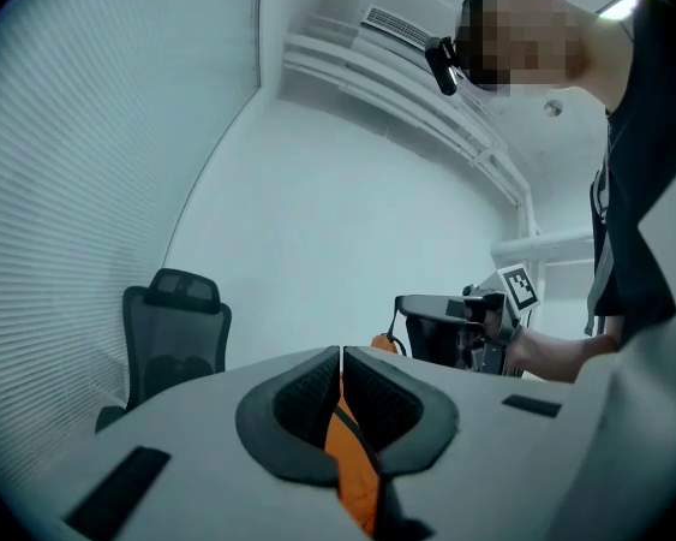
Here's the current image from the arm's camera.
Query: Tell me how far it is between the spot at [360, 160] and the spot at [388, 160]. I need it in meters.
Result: 0.293 m.
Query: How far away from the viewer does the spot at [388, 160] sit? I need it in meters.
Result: 1.431 m.
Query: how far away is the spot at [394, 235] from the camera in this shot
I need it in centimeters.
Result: 133.2 cm.
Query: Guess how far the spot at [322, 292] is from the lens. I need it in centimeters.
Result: 110.4 cm.
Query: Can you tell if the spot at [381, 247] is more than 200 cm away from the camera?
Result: No.
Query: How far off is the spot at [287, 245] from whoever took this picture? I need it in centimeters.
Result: 107.2 cm.
